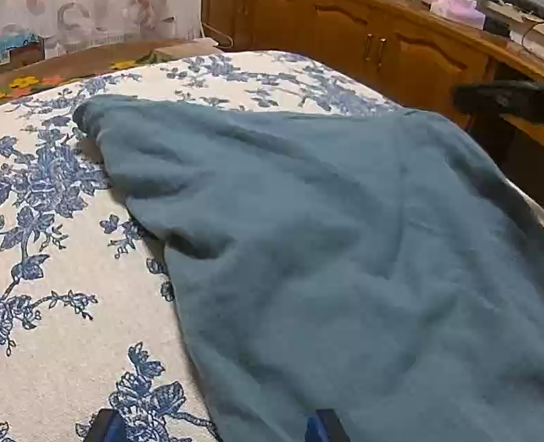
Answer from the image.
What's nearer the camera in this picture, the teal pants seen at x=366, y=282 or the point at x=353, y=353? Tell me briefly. Looks like the point at x=353, y=353.
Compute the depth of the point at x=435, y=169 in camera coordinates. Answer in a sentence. It's about 24.7 cm away.
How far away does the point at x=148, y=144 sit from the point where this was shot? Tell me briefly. Maybe 20.8 cm.
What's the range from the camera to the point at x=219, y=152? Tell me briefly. Roughly 21.1 cm from the viewpoint.
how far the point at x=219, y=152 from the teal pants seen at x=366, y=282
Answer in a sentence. I'd say 9.5 cm.
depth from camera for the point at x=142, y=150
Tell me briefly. Looks like 20.8 cm.
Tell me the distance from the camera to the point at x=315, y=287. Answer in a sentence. The camera is 16.2 cm from the point at x=315, y=287.
